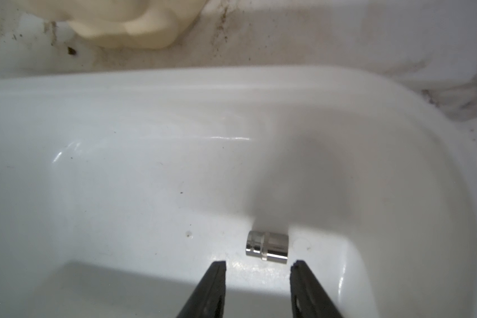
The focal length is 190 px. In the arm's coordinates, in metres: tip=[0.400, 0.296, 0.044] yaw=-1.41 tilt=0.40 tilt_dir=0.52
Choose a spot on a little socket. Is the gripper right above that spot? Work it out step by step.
Little socket: pixel (267, 246)
Spot straight below the gripper: (259, 249)
Gap right in the image ≈ 0.006 m
Gap up in the image ≈ 0.003 m
Image right, in the arm's axes = (cos(yaw), sin(yaw)) = (cos(-1.41), sin(-1.41)) = (0.160, -0.987)
Image up, in the arm's axes = (-sin(yaw), cos(yaw)) = (0.987, 0.160)
Move = gap right × image right + gap up × image up = 0.006 × (0.160, -0.987) + 0.003 × (0.987, 0.160) = (0.004, -0.005) m
Target = tip + move = (0.400, 0.296) + (0.004, -0.005) = (0.404, 0.291) m
Length of the move = √(0.004² + (-0.005)²) = 0.006 m
Lined up (within 0.02 m)? 0.006 < 0.02, so yes
